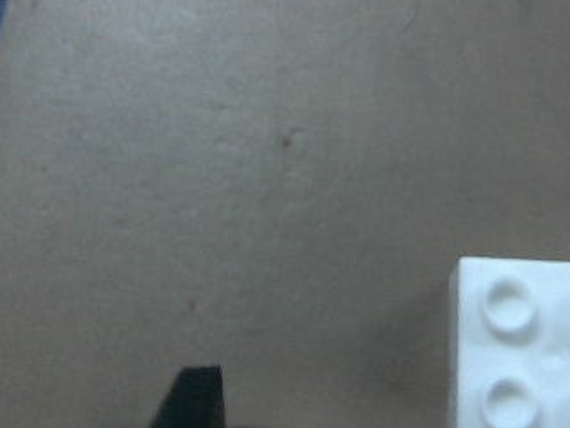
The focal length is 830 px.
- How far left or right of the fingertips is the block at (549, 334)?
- Right 16mm.
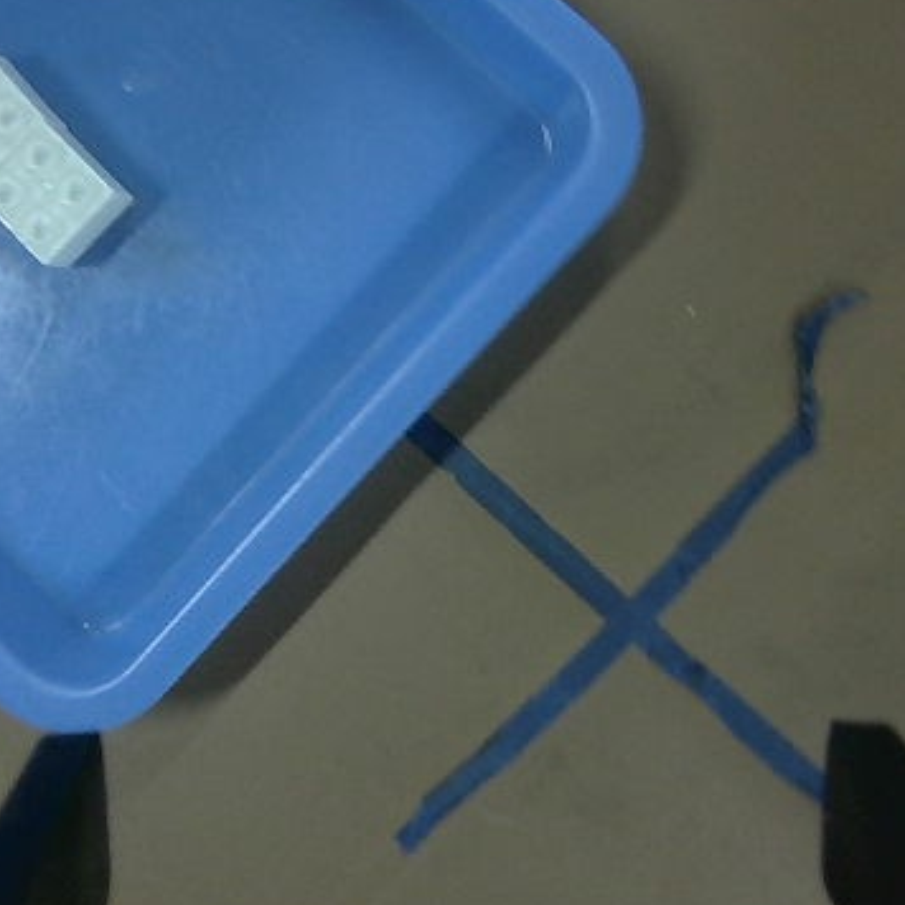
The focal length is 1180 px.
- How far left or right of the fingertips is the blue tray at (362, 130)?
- Left 15mm.
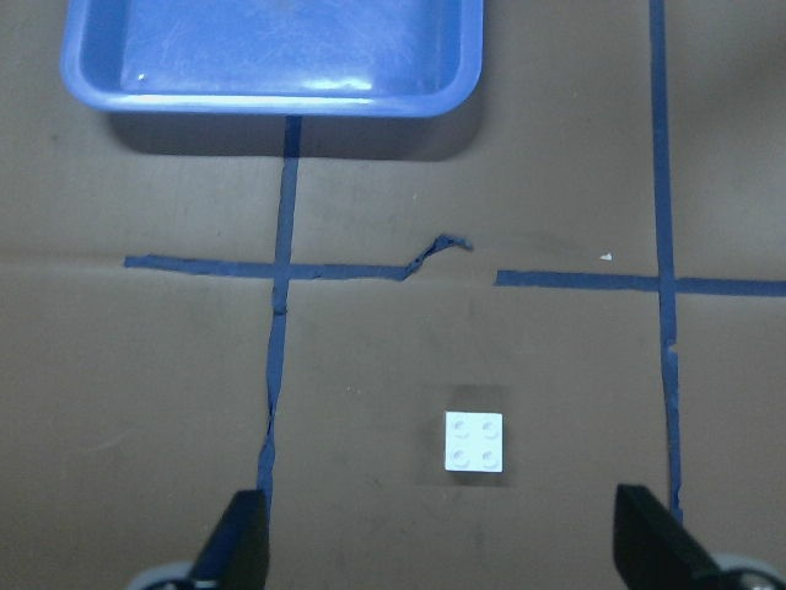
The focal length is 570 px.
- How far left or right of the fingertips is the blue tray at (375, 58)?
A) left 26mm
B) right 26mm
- A
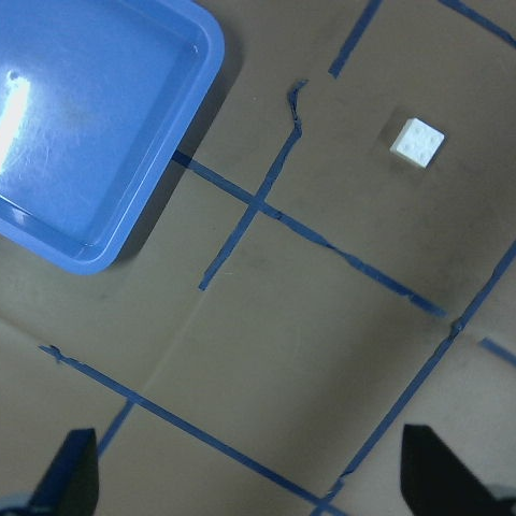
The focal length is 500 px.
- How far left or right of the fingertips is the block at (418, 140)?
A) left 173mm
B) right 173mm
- B
